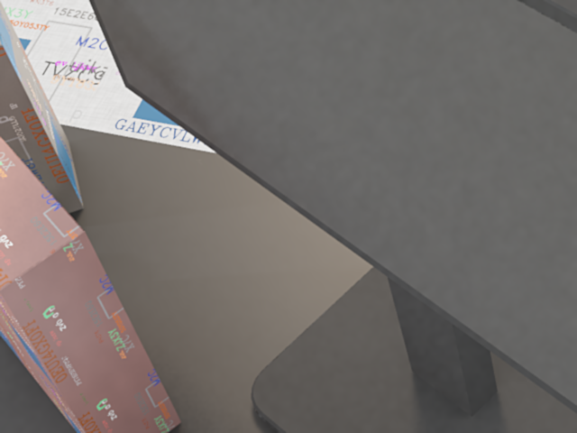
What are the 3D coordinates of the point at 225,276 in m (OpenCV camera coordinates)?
(-0.046, 0.044, 1.166)

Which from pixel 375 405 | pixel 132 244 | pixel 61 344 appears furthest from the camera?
pixel 132 244

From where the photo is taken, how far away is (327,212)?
0.958m

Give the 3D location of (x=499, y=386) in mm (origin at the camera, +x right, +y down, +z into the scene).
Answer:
(140, 113, 1053)

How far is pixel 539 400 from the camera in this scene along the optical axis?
40.99 inches

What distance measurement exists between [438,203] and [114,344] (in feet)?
0.895

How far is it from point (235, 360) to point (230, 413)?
0.043 meters

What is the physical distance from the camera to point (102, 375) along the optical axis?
39.86 inches

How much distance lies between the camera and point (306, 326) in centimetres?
112.5

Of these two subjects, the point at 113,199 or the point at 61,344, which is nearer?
the point at 61,344

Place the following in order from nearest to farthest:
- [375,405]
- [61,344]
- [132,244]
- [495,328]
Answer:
[495,328] → [61,344] → [375,405] → [132,244]

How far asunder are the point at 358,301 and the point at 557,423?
0.170m

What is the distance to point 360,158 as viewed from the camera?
862 millimetres

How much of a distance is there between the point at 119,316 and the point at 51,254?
8.7 cm

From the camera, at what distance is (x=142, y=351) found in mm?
1023

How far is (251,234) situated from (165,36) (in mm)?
256

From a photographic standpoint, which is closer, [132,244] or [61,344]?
[61,344]

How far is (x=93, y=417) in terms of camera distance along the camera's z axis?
1.032 m

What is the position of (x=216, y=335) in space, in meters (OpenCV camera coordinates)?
(-0.051, 0.085, 1.136)

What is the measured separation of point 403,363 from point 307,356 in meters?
0.067

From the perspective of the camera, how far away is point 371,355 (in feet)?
3.568

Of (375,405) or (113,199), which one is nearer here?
(375,405)

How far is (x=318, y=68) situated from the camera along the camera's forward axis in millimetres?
822
